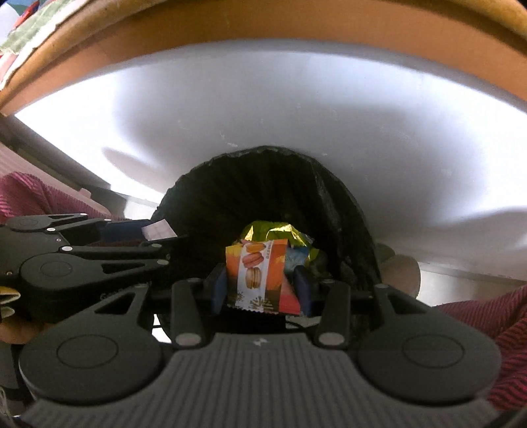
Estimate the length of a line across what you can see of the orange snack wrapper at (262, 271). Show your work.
True size: about 3.9 cm
Opposite edges: (261, 242), (264, 312)
Size in the image = sqrt((264 - 261)^2 + (312 - 242)^2) = 70 px
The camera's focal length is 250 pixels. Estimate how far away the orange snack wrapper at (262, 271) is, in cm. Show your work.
Distance = focal length * true size / size in the image = 250 * 3.9 / 70 = 13.9 cm
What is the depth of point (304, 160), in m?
0.24
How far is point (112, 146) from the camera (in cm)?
39.3
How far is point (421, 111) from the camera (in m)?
0.15
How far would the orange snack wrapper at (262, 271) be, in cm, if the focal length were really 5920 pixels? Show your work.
Distance = focal length * true size / size in the image = 5920 * 3.9 / 70 = 329.8 cm
